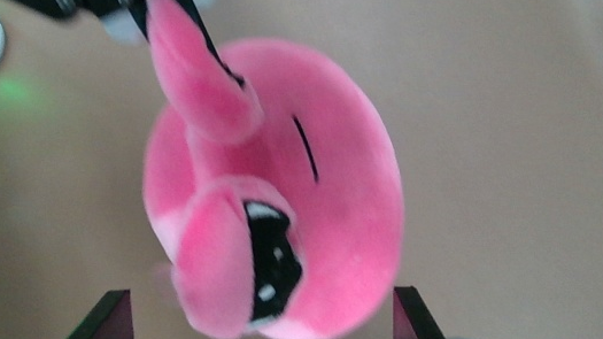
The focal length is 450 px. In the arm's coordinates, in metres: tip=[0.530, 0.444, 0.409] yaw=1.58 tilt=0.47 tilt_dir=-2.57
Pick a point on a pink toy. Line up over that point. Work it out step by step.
Pink toy: pixel (272, 186)
Going straight down, the gripper lands at: (268, 294)
Error right in the image: about -0.004 m
Error up in the image: about 0.044 m
Image right, in the arm's axes = (cos(yaw), sin(yaw)) = (cos(1.58), sin(1.58)) = (-0.009, 1.000)
Image up, in the arm's axes = (-sin(yaw), cos(yaw)) = (-1.000, -0.009)
Move = error right * image right + error up * image up = -0.004 * (-0.009, 1.000) + 0.044 * (-1.000, -0.009) = (-0.044, -0.004) m
Goal = tip + move = (0.530, 0.444) + (-0.044, -0.004) = (0.486, 0.440) m
Distance to move = sqrt((-0.044)^2 + (-0.004)^2) = 0.044 m
Lined up already (within 0.02 m)? 0.044 >= 0.02, so no
